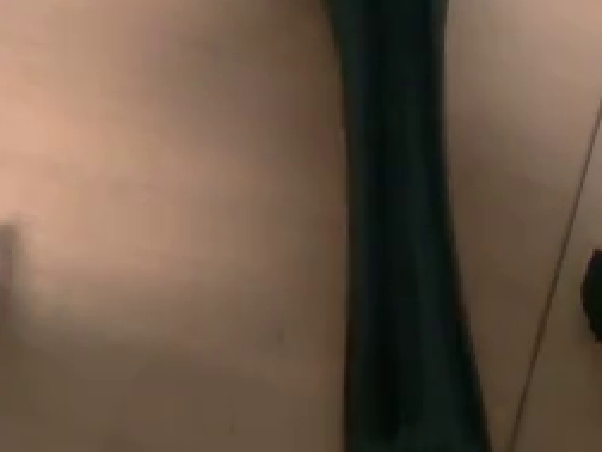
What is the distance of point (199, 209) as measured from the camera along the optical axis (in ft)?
0.464

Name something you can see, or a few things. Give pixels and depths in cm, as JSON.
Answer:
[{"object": "black spoon", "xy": [404, 221], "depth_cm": 13.4}]

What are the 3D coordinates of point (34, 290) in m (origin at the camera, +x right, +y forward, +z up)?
(-0.047, 0.135, -0.012)

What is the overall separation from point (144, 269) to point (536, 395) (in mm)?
72

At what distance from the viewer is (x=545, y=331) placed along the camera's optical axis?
5.56 inches

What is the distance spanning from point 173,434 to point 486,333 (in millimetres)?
58

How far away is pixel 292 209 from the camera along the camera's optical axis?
0.143 metres

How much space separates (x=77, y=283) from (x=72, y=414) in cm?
2.3

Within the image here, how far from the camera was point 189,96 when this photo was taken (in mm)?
149

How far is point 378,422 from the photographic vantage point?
125 millimetres

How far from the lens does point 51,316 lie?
0.437ft

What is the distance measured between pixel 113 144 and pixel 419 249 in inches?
2.32

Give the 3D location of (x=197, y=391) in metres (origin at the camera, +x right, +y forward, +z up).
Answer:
(-0.018, 0.131, -0.028)

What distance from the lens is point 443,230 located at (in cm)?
13.7

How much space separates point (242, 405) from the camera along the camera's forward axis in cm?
13.0
